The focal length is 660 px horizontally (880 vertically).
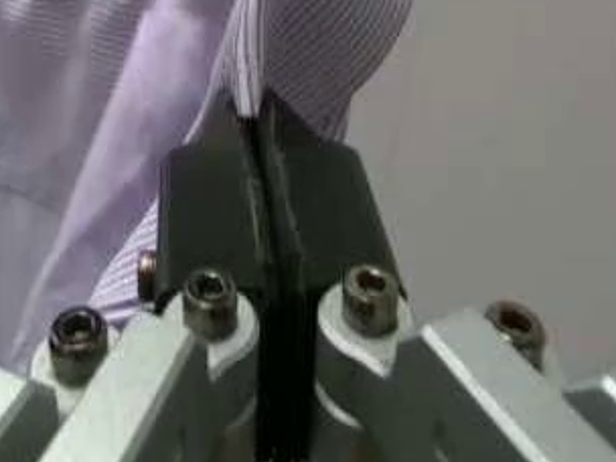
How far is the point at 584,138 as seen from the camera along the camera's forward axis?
0.490 m

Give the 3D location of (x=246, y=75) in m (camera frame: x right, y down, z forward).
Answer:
(-0.013, -0.024, 0.137)

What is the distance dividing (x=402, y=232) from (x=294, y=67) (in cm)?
41.2

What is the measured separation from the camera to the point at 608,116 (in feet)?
1.580

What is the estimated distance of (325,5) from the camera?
0.152 meters

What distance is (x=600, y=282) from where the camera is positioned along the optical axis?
48.8 cm

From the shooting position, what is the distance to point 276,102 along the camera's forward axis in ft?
0.453

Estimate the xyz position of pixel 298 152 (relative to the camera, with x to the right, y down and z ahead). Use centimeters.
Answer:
(-0.2, -1.1, 12.7)

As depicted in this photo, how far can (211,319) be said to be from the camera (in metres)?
0.093

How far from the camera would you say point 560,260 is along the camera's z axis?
499mm

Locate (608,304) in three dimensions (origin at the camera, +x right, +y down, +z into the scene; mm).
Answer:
(194, 34, 485)

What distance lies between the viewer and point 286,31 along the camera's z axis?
14.9cm

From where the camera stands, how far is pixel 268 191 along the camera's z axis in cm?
12.2
